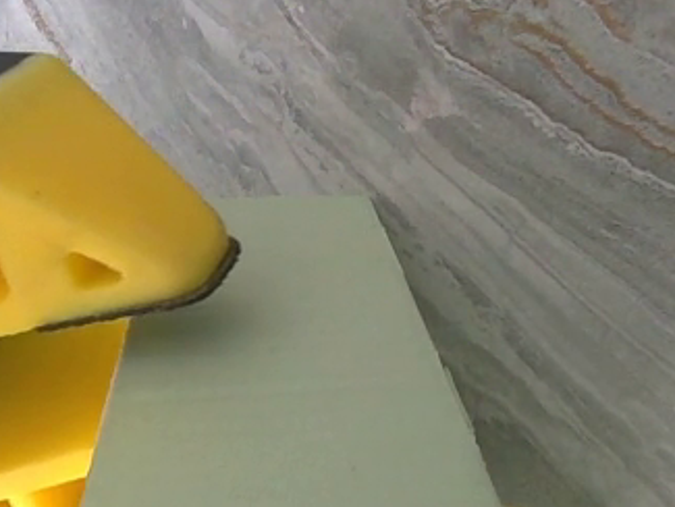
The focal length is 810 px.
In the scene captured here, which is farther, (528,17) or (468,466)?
(528,17)

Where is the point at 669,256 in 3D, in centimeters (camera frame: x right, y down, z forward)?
(4.3, 0.0, 10.9)

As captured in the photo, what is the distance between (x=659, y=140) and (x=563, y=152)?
15mm

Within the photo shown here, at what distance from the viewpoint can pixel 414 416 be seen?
8.8 centimetres

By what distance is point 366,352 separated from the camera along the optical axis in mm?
101

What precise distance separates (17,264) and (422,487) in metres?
0.051

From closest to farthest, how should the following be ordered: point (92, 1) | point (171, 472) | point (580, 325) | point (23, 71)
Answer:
point (171, 472), point (23, 71), point (580, 325), point (92, 1)

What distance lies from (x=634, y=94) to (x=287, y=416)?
0.060 metres

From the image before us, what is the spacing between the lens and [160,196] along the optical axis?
4.04 inches

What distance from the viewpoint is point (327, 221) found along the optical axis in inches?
5.70

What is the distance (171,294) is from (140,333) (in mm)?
14

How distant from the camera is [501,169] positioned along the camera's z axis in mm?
128

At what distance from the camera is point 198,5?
19.1 centimetres

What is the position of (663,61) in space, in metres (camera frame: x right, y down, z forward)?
(0.039, -0.023, 0.100)

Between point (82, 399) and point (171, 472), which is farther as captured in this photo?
point (82, 399)

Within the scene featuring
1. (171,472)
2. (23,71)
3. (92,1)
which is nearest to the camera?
(171,472)

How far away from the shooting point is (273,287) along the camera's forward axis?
0.388 feet

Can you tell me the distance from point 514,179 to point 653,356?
0.107 feet

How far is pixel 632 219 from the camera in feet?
0.365

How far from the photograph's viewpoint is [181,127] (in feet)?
0.726

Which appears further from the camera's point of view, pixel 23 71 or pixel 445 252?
pixel 445 252

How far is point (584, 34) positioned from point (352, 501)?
0.068 meters

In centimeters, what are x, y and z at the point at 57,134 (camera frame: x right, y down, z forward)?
(-3.5, -1.5, 9.8)
